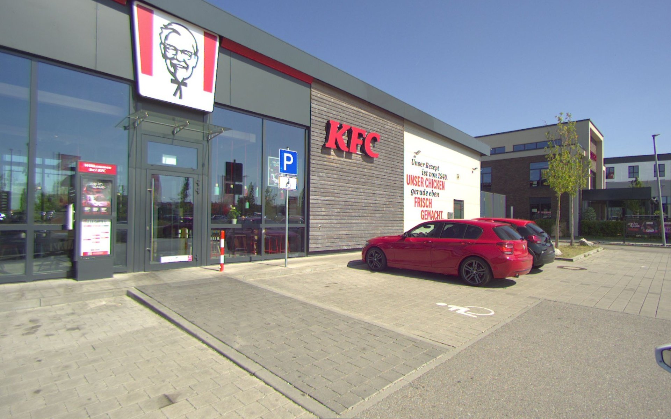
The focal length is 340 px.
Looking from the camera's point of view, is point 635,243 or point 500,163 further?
point 500,163

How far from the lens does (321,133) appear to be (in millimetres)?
11614

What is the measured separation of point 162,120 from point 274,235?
596cm

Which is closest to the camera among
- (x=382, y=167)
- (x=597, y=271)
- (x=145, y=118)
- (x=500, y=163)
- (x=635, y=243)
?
(x=145, y=118)

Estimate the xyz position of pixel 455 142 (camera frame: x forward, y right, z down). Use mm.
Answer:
(19023, 6467, -3718)

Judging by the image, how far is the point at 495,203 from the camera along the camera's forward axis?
2346 centimetres

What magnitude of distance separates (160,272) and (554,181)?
14657 millimetres

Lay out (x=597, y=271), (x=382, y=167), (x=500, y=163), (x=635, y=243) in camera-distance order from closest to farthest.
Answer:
(x=597, y=271) → (x=382, y=167) → (x=635, y=243) → (x=500, y=163)

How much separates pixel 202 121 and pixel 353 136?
18.4 feet

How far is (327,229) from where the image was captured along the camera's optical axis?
11.8 m

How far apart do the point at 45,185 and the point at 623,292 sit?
1149 centimetres

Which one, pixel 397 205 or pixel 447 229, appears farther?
pixel 397 205

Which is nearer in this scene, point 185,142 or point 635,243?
point 185,142

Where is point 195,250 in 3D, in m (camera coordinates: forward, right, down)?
(8.66, -3.58, 0.93)

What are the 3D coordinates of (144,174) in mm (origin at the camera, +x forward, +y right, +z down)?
(7819, -4409, -821)

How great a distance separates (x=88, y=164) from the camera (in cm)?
673

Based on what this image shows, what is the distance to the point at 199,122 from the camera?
8.74 m

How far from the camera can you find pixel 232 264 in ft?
28.0

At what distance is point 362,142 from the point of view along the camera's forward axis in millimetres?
12806

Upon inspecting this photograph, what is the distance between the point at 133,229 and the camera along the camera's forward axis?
25.1 ft

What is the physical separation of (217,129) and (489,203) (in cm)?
1968

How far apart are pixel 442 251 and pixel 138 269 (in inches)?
272

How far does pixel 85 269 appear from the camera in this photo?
21.9 ft
